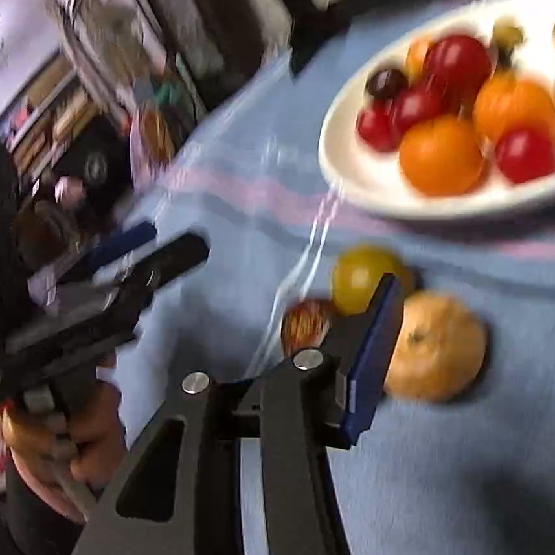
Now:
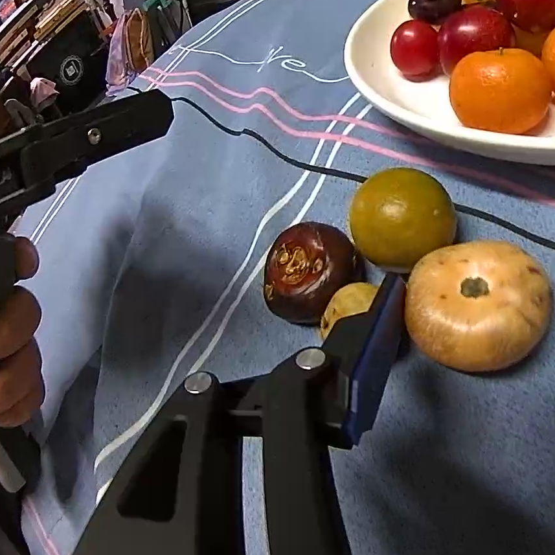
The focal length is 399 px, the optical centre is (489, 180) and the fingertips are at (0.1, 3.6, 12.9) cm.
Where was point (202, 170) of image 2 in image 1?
[226, 258]
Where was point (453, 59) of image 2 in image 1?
[400, 136]
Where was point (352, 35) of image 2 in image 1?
[326, 124]
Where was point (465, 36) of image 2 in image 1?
[410, 113]
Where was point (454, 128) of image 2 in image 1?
[404, 199]
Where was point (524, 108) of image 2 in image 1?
[459, 170]
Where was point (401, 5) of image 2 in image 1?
[360, 92]
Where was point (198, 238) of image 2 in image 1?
[228, 317]
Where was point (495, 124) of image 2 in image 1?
[435, 190]
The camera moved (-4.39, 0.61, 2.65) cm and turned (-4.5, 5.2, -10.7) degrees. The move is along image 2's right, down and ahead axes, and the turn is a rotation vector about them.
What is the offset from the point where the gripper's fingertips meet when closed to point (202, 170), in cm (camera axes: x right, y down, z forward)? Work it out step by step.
In image 1: (226, 258)
Lens distortion: too large to triangulate
Depth ~ 20.3 cm
Right of the camera ~ -18.0 cm
Down from the camera ~ -0.6 cm
From the fingertips = (right, down, depth) - fingertips = (-18.0, -0.6, 20.3) - (0.1, 3.6, 12.9) = (-18.1, -4.2, 7.4) cm
Is that point where the fingertips would close? no
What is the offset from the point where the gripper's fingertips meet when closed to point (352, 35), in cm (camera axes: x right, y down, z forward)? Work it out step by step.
In image 1: (326, 124)
Lens distortion: significant, but it mostly cancels in the depth
With the camera's turn undone = (326, 124) rotated by (4.5, -5.2, 10.7) degrees = (296, 54)
Shift in x = 296 - 352 = -56 px
Pixels from centre = 296 - 489 = -193 px
Depth = (focal length * move right - pixels from centre * move ahead) / shift = (399 * (-4.39) - (-193) * 2.65) / (-56) = (-1751.61 - (-511.45)) / (-56) = -1240.16 / (-56) = 22.1 cm
Right of the camera ~ -8.3 cm
Down from the camera ~ -8.8 cm
From the fingertips = (right, down, depth) - fingertips = (-8.3, -8.8, 22.1) - (0.1, 3.6, 12.9) = (-8.4, -12.4, 9.2) cm
Is that point where the fingertips would close? no
